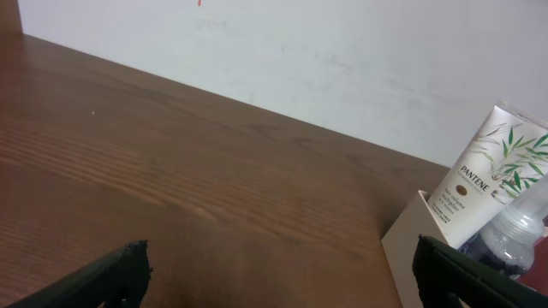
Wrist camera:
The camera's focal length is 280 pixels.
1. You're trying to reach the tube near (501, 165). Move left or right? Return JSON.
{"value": "right"}
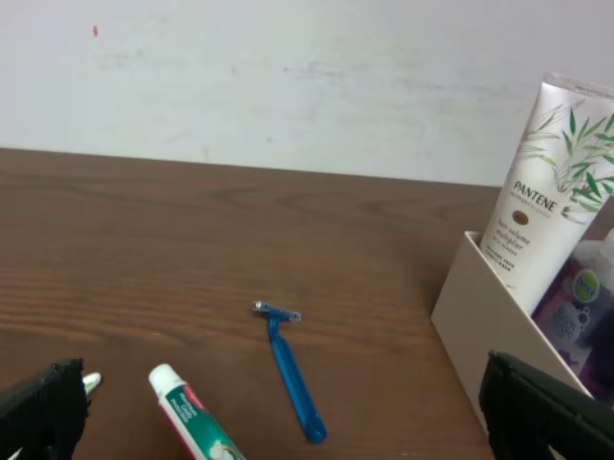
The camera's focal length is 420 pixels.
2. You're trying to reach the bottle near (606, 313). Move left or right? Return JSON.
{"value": "right"}
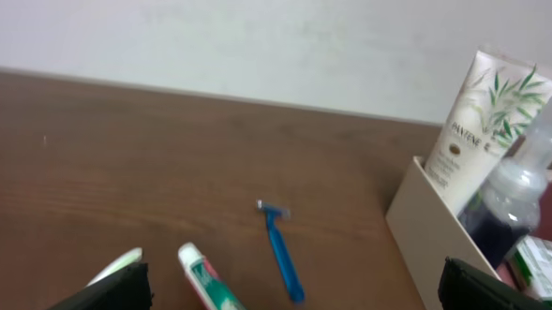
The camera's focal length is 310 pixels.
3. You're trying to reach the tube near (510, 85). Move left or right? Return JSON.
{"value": "right"}
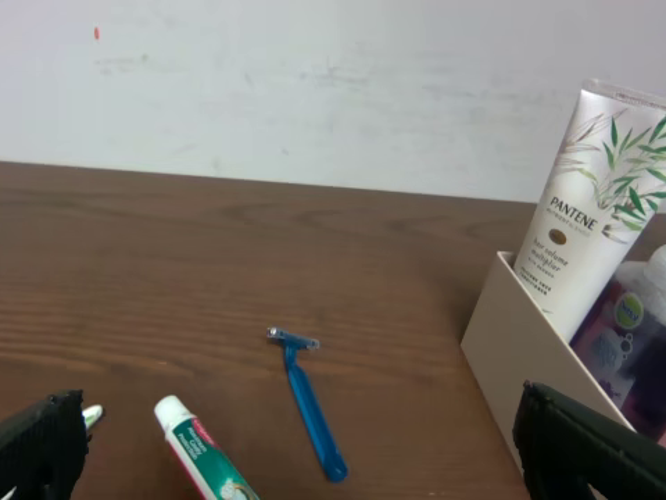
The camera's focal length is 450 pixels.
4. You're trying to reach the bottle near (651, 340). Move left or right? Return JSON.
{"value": "right"}
